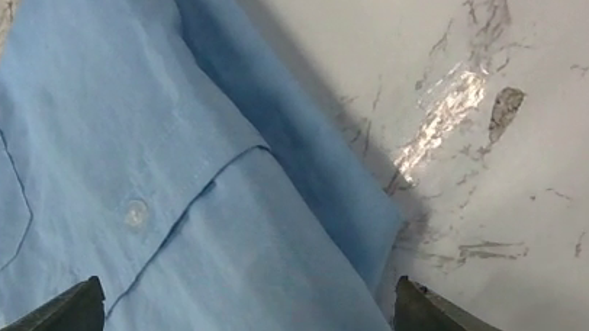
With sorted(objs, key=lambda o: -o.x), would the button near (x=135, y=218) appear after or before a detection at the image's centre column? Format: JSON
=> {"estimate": "after"}
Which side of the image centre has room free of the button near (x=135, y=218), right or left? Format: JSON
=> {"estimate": "right"}
